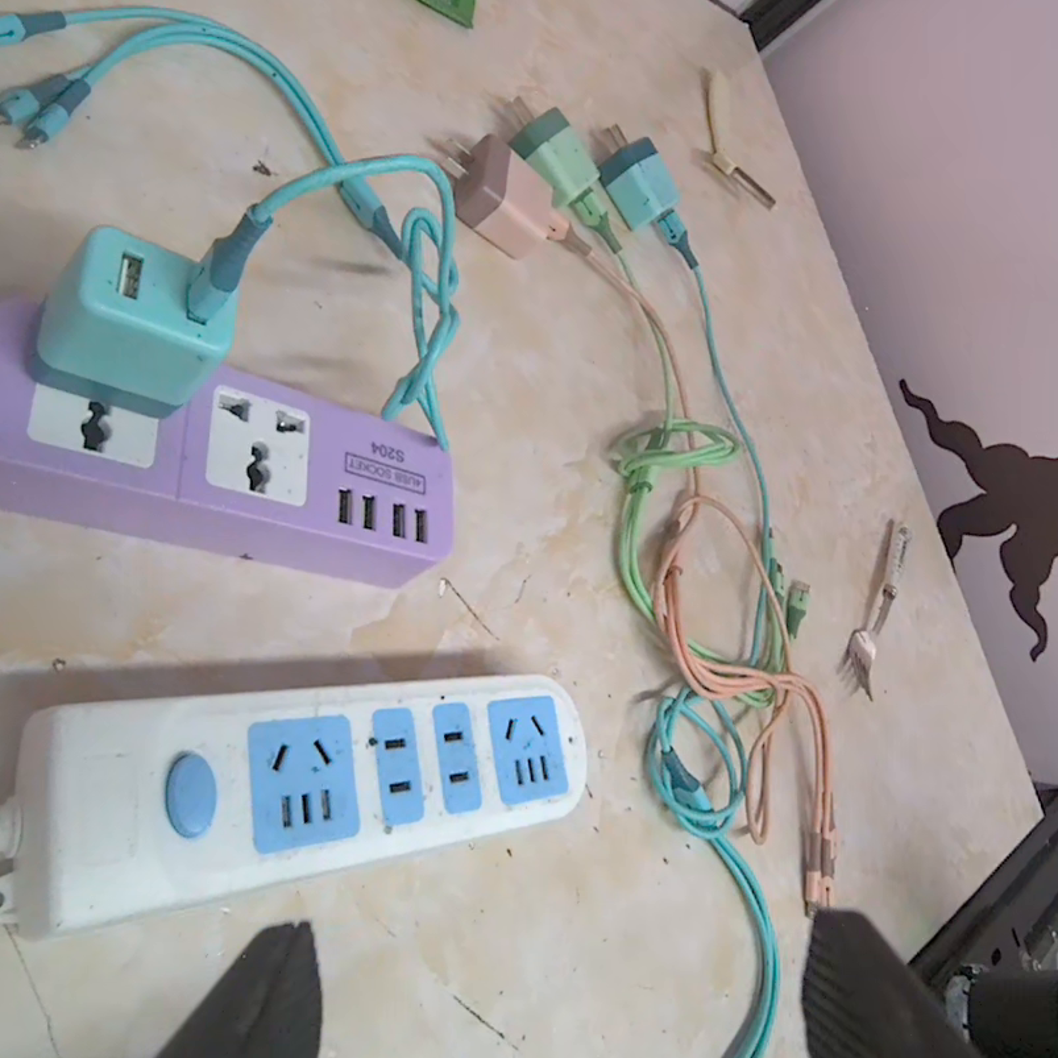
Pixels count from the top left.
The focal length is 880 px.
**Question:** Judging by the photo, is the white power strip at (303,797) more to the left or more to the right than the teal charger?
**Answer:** right

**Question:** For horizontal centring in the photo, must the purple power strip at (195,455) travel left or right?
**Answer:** right

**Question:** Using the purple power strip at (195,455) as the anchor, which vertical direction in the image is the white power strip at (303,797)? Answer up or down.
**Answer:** down

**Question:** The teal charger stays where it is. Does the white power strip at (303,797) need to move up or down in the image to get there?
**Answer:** up

